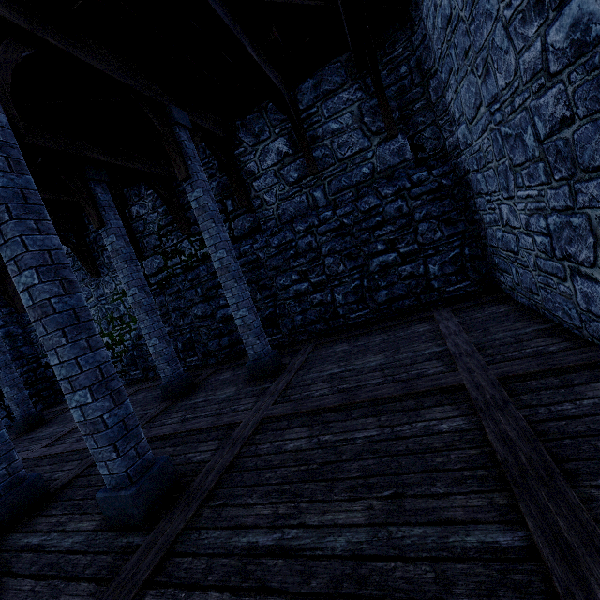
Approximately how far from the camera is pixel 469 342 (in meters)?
4.29

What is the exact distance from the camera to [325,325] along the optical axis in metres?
7.59

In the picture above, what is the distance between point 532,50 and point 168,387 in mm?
7898

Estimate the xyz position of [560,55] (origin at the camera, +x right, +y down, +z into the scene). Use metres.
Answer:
(2.09, -1.96, 2.41)

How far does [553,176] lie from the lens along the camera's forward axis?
3033mm

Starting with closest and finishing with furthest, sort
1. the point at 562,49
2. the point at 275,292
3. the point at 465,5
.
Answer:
the point at 562,49, the point at 465,5, the point at 275,292

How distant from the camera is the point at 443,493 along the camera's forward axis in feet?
7.06

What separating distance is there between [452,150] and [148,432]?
26.2 ft

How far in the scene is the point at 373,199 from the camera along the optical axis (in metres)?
6.87

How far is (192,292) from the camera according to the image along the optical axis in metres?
8.88

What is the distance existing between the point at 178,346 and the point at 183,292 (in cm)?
173

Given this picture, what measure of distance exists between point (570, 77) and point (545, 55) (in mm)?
405

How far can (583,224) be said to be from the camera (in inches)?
110

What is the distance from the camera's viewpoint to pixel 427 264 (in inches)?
260

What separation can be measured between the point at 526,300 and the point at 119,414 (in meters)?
5.96

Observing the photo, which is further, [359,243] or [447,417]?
[359,243]

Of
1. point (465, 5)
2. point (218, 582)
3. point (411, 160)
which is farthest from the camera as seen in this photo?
point (411, 160)

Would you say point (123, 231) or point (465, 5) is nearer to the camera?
point (465, 5)

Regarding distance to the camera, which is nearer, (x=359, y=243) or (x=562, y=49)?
(x=562, y=49)

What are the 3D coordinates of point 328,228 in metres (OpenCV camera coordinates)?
(0.69, -1.72, 7.19)

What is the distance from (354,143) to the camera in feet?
22.9

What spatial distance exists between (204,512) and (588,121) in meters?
4.64

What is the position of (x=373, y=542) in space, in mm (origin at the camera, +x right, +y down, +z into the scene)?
(484, 1594, 1974)
